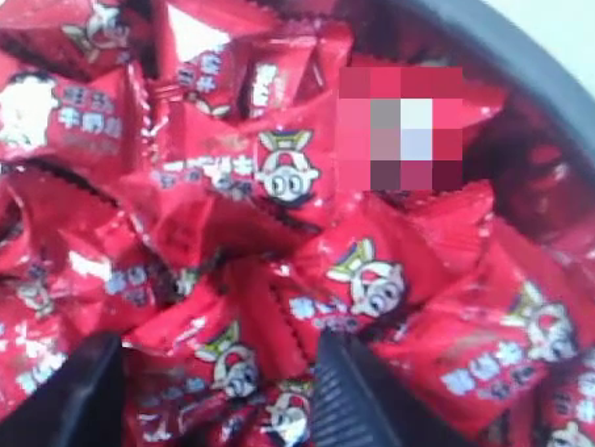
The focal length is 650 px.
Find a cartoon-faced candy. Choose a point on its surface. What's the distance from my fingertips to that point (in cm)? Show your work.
Where the fingertips would meet: at (220, 376), depth ≈ 12.0 cm
Cartoon-faced candy: at (376, 280), depth ≈ 12.5 cm
Forward = object depth − fingertip depth = 12.5 − 12.0 = 0.5 cm
Right of the fingertips ≈ 3.0 cm
Down from the fingertips ≈ -1.7 cm
Total distance = √(forward² + right² + down²) = √(0.5² + 3.0² + (-1.7)²) = 3.5 cm
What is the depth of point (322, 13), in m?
0.139
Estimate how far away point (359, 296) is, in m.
0.125
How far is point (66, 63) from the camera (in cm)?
13.9
